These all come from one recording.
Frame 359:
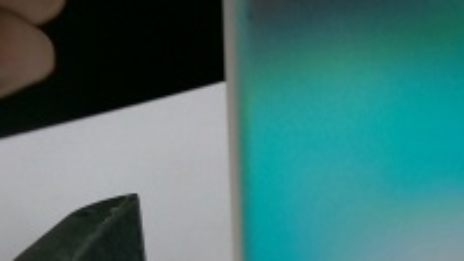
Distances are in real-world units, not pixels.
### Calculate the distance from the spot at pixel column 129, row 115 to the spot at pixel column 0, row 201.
15.2 centimeters

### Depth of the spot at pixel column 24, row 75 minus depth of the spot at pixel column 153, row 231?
-15.1 centimeters

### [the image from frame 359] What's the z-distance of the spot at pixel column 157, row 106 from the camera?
50.7 centimeters

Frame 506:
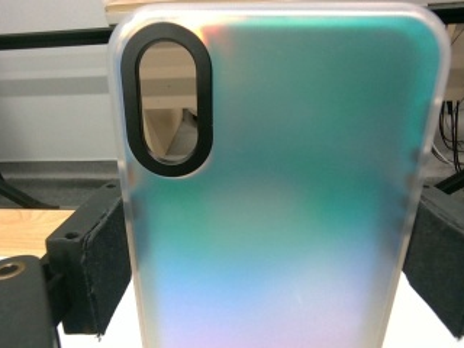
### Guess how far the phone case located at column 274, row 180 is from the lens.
7.5 centimeters

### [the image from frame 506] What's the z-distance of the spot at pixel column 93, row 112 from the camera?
139.7 centimeters

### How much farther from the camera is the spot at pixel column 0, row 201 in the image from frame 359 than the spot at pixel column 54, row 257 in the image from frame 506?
29.9 centimeters

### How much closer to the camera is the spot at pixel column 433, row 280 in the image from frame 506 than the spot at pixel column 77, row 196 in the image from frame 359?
27.8 centimeters

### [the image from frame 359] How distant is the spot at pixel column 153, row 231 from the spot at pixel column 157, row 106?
21.8 centimeters

